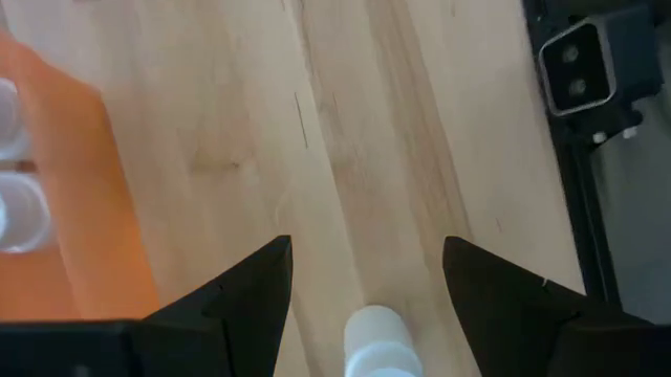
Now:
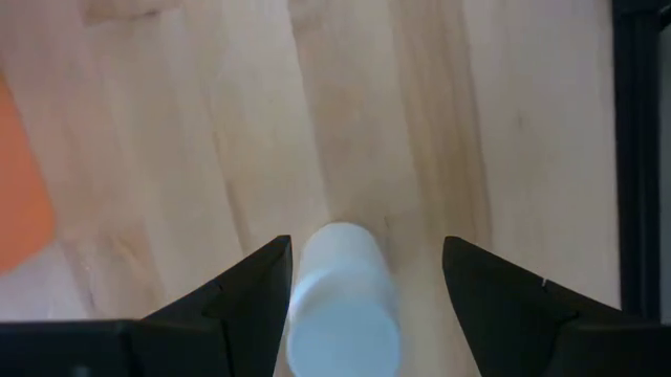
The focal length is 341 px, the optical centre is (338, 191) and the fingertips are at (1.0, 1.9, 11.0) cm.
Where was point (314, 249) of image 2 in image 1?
[353, 329]
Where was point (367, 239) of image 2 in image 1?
[394, 318]
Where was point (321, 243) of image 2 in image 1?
[359, 324]
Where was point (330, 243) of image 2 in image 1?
[366, 323]
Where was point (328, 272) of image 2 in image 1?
[371, 351]
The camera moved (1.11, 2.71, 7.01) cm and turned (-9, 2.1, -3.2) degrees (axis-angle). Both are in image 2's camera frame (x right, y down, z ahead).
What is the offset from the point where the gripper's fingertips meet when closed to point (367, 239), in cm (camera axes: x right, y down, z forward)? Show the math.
Match in image 1: (394, 318)
Lens distortion: small
Without the rotation = (394, 318) rotated by (9, -2.1, 3.2) degrees = (374, 262)
Disparity in y = 262 - 239 = 23 px
Pixels from centre = 262 - 191 = 71 px
Depth = (focal length · move down - pixels from centre · move ahead) / disparity = (341 · 2.71 - 71 · 7.01) / 23 = (924.11 - 497.71) / 23 = 426.4 / 23 = 18.5 cm
Right of the camera = (x - centre x) · depth / focal length = (367 - 338) · 18.5 / 341 = 1.6 cm
Down from the camera = (y - centre y) · depth / focal length = (239 - 191) · 18.5 / 341 = 2.6 cm
Offset = (right, down, depth) - fingertips = (1.6, 2.6, 18.5) - (1.0, 1.9, 11.0) = (0.6, 0.7, 7.5) cm
Between the fingers? no
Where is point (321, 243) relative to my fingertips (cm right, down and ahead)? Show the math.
Match in image 1: (359, 324)
Lens distortion: small
Without the rotation = (359, 324) rotated by (9, -2.1, 3.2) degrees = (340, 266)
Disparity in y = 266 - 243 = 23 px
Pixels from centre = 266 - 191 = 75 px
Depth = (focal length · move down - pixels from centre · move ahead) / disparity = (341 · 2.71 - 75 · 7.01) / 23 = (924.11 - 525.75) / 23 = 398.36 / 23 = 17.3 cm
Right of the camera = (x - centre x) · depth / focal length = (321 - 338) · 17.3 / 341 = -0.9 cm
Down from the camera = (y - centre y) · depth / focal length = (243 - 191) · 17.3 / 341 = 2.6 cm
Offset = (right, down, depth) - fingertips = (-0.9, 2.6, 17.3) - (1.0, 1.9, 11.0) = (-1.9, 0.7, 6.3) cm
Between the fingers? no
